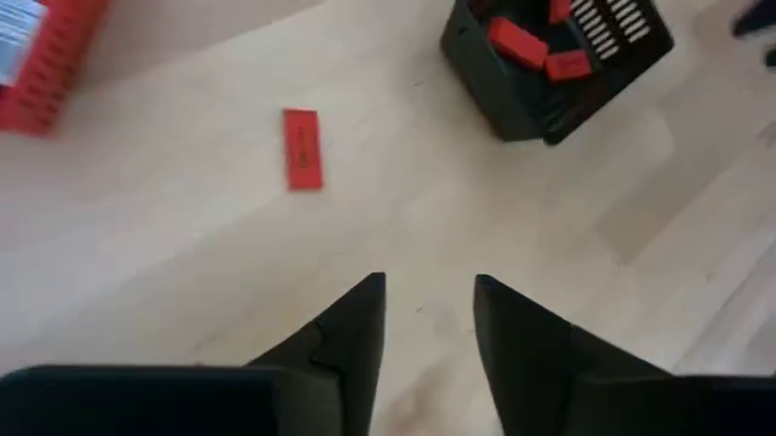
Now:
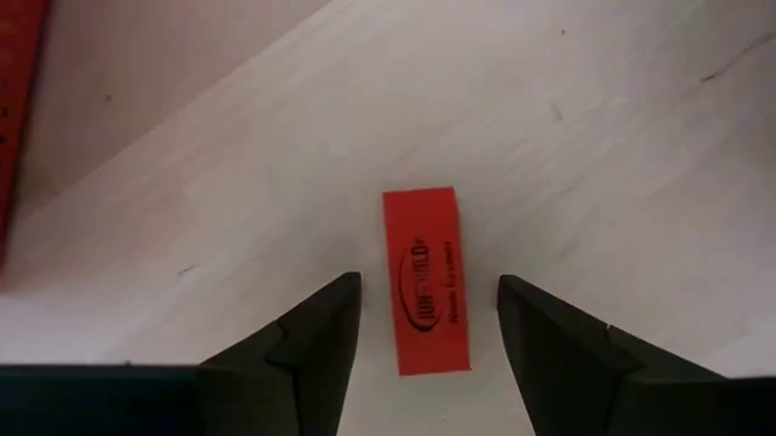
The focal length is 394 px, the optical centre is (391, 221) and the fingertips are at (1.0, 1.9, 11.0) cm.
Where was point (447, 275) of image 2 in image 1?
[313, 144]
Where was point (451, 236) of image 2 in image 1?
[315, 128]
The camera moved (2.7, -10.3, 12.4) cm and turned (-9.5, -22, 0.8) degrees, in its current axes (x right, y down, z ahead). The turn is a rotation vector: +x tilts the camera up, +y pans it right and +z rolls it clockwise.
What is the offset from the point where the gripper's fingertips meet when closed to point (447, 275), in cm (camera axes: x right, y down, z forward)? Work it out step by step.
In image 1: (313, 144)
Lens distortion: small
With the camera's turn undone = (313, 144) rotated by (9.5, 22, -0.8) degrees = (465, 73)
Disparity in y = 73 − 275 = -202 px
Pixels from centre = 73 − 221 = -148 px
Depth = (focal length × move down − pixels from centre × move ahead) ÷ disparity = (394 × (-10.3) − (-148) × 12.4) ÷ (-202) = (-4058.2 − (-1835.2)) ÷ (-202) = -2223 ÷ (-202) = 11.0 cm
Right of the camera = (x − centre x) × depth ÷ focal length = (447 − 391) × 11.0 ÷ 394 = 1.6 cm
Down from the camera = (y − centre y) × depth ÷ focal length = (275 − 221) × 11.0 ÷ 394 = 1.5 cm
Offset = (right, down, depth) − fingertips = (1.6, 1.5, 11.0) − (1.0, 1.9, 11.0) = (0.6, -0.4, 0.0) cm
Between the fingers? yes
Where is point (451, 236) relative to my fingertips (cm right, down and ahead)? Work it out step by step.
In image 1: (315, 128)
Lens distortion: small
With the camera's turn undone = (315, 128) rotated by (9.5, 22, -0.8) degrees = (467, 55)
Disparity in y = 55 − 236 = -181 px
Pixels from centre = 55 − 221 = -166 px
Depth = (focal length × move down − pixels from centre × move ahead) ÷ disparity = (394 × (-10.3) − (-166) × 12.4) ÷ (-181) = (-4058.2 − (-2058.4)) ÷ (-181) = -1999.8 ÷ (-181) = 11.0 cm
Right of the camera = (x − centre x) × depth ÷ focal length = (451 − 391) × 11.0 ÷ 394 = 1.7 cm
Down from the camera = (y − centre y) × depth ÷ focal length = (236 − 221) × 11.0 ÷ 394 = 0.4 cm
Offset = (right, down, depth) − fingertips = (1.7, 0.4, 11.0) − (1.0, 1.9, 11.0) = (0.7, -1.5, 0.0) cm
Between the fingers? maybe
